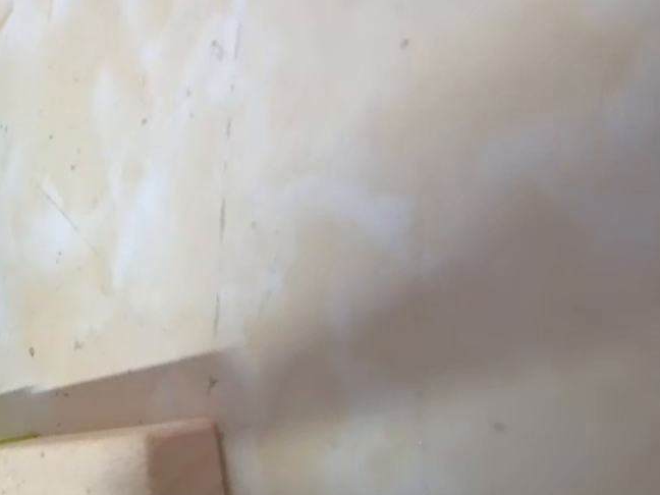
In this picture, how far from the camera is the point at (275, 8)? Roughly 4 in.
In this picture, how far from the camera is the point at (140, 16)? Roughly 5 in.
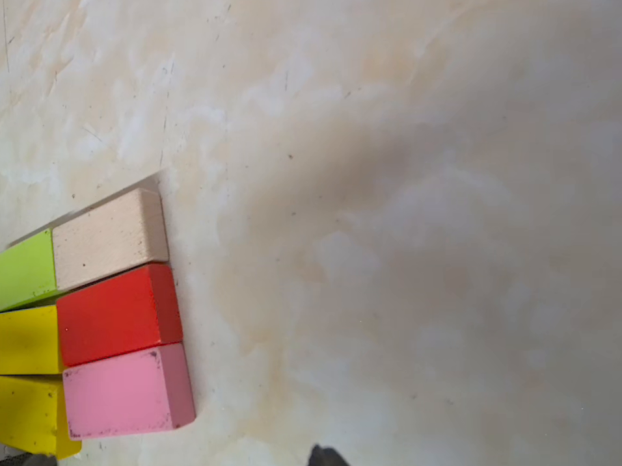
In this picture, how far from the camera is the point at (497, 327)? Roughly 6 in.
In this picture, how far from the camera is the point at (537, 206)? Roughly 6 in.
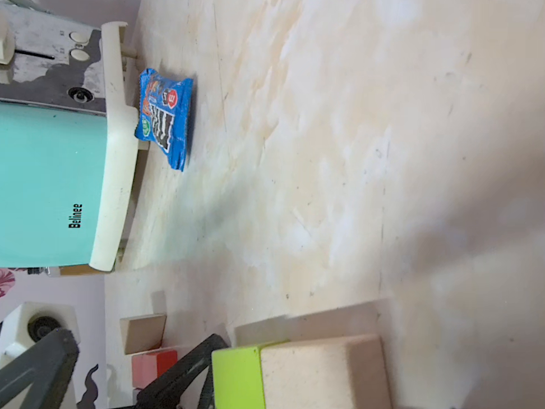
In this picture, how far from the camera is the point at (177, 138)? Roughly 12 in.
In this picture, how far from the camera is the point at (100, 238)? Roughly 21 in.
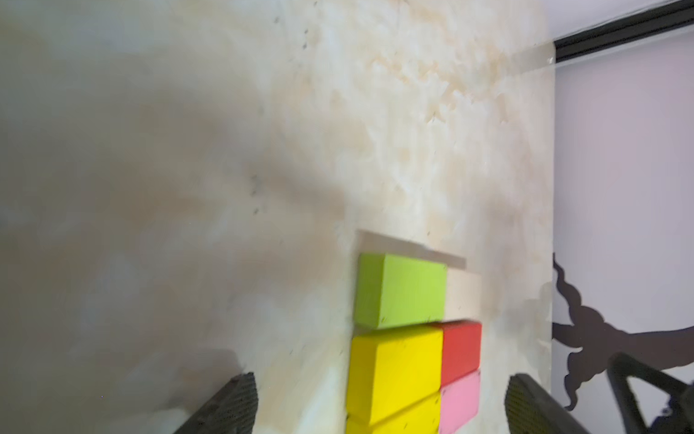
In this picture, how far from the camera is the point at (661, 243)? Roughly 17 in.
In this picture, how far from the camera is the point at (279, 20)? Roughly 4 in.
